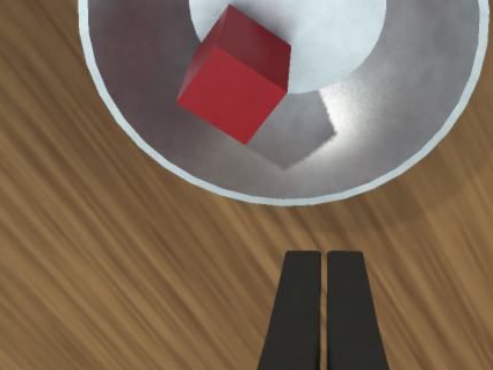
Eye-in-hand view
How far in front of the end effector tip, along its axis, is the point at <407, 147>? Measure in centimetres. 12.7 cm
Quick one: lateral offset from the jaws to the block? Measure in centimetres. Left 2.8 cm
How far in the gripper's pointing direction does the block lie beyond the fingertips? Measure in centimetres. 11.3 cm
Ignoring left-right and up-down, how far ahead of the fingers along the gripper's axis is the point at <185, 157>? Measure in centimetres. 12.7 cm
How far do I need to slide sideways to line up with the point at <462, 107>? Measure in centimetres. Right 4.7 cm
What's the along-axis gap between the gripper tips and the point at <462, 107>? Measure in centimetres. 12.3 cm
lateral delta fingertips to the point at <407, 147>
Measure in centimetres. Right 2.9 cm
